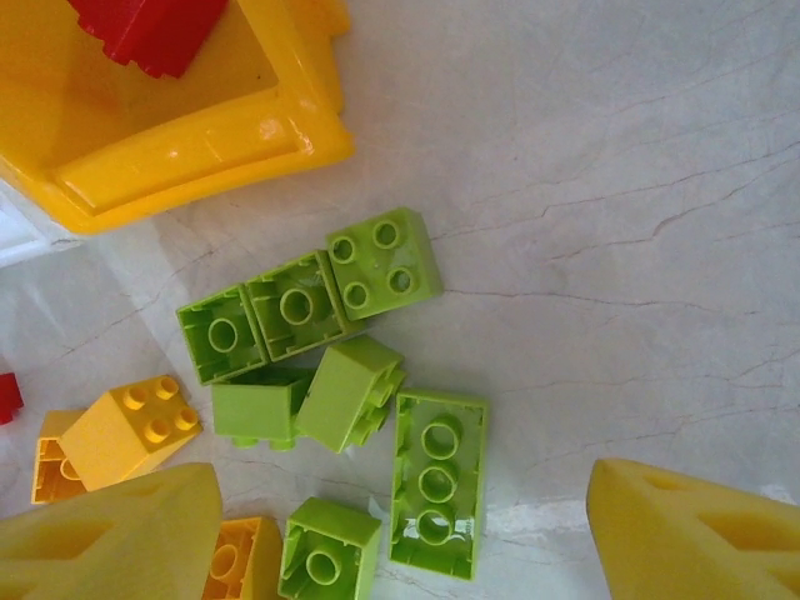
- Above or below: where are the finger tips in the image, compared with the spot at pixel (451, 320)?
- Below
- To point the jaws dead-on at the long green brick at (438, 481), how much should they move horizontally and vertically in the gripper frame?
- 1.4 cm right and 6.2 cm down
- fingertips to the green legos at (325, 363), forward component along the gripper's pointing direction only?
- About 6.8 cm
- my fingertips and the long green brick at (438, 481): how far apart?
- About 8.7 cm
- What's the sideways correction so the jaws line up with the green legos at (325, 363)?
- 2.4 cm left
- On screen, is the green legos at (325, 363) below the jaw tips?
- No
